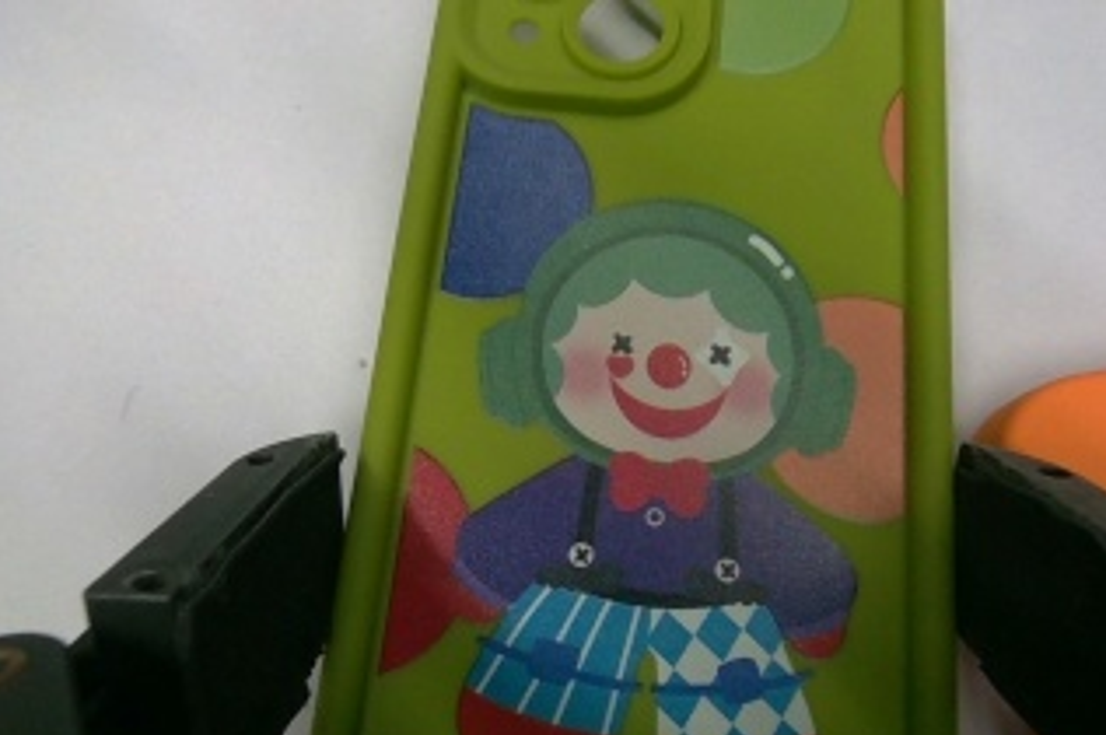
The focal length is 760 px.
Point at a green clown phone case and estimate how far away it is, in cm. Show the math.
Location: (642, 656)
Edge pixels: (369, 420), (946, 420)
Apparent size = 946 - 369 = 577 px
Physical size ≈ 6.6 cm
Depth = focal length * physical size / apparent size = 760 * 6.6 / 577 = 8.7 cm
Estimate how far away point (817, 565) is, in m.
0.084
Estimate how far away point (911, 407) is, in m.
0.089
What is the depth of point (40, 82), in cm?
12.6
